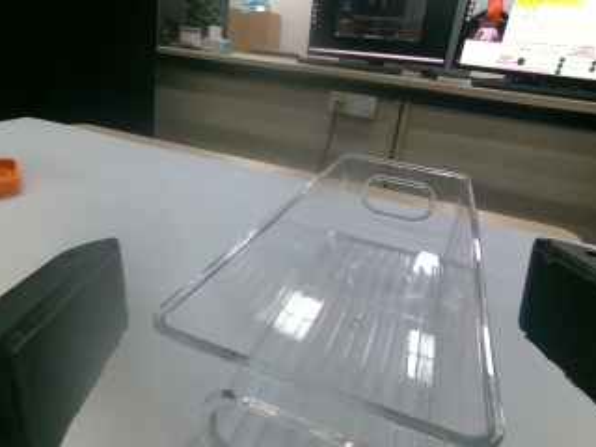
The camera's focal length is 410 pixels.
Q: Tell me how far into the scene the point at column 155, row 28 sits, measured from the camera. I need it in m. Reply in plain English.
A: I'd say 1.29 m.
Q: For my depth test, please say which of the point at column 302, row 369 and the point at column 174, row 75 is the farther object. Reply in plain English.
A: The farther one is the point at column 174, row 75.
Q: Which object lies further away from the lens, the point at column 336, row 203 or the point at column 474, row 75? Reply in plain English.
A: That's the point at column 474, row 75.
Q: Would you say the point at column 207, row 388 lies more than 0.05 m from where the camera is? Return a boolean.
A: true
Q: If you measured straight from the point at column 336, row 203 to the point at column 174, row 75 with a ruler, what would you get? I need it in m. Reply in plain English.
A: About 1.55 m apart.
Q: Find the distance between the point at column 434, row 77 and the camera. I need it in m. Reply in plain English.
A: Approximately 1.62 m.
